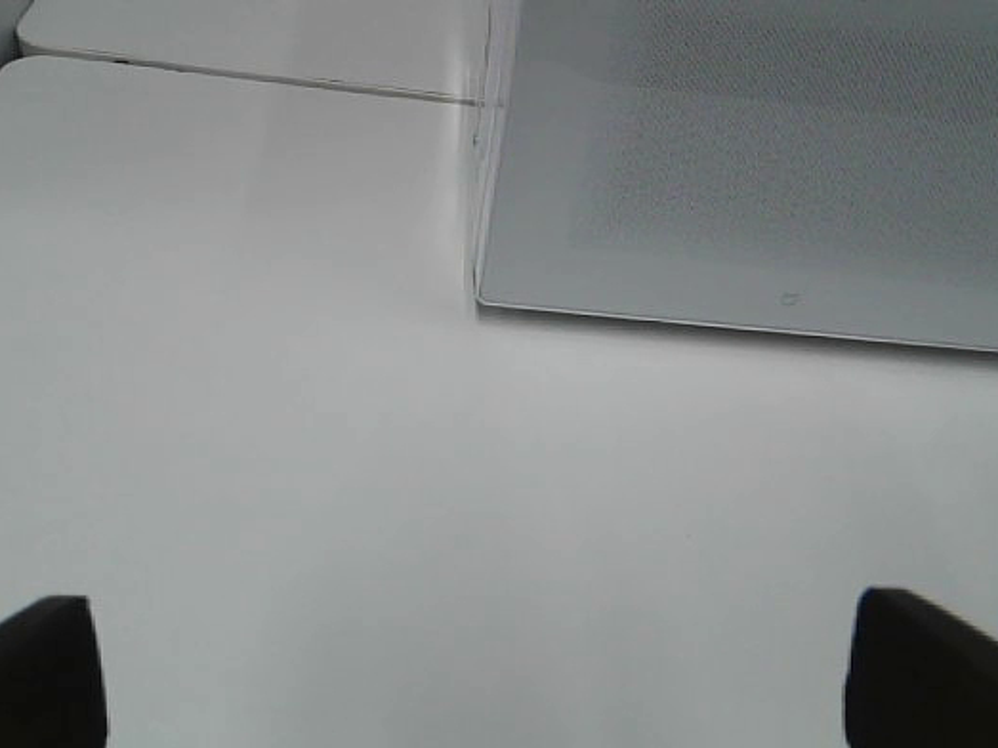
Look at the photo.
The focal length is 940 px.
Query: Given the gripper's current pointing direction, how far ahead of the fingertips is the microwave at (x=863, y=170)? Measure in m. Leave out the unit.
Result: 0.343
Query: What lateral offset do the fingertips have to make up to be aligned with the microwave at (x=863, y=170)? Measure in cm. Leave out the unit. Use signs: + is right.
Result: +18.0
